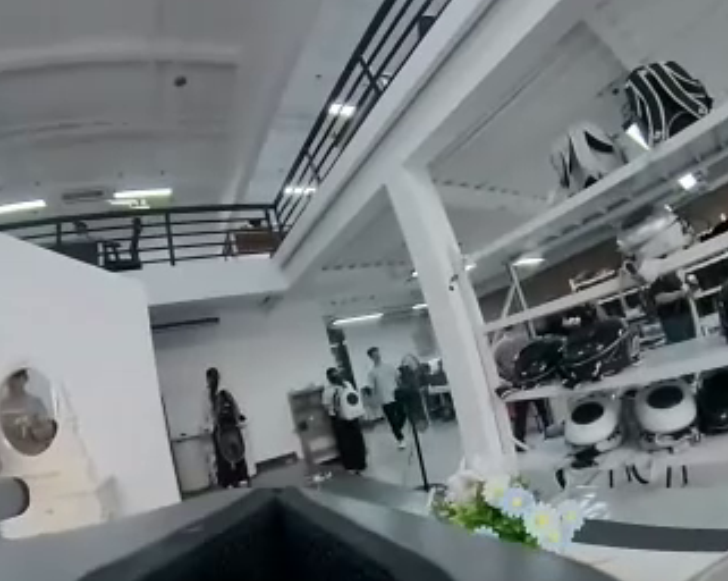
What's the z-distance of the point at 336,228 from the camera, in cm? 324.3 cm
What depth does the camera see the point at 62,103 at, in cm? 402.7 cm
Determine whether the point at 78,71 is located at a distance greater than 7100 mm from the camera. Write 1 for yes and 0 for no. 0
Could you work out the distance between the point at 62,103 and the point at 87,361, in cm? 532.8 cm
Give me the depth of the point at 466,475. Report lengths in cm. 40.5 cm
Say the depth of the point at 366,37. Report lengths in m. 2.735 m
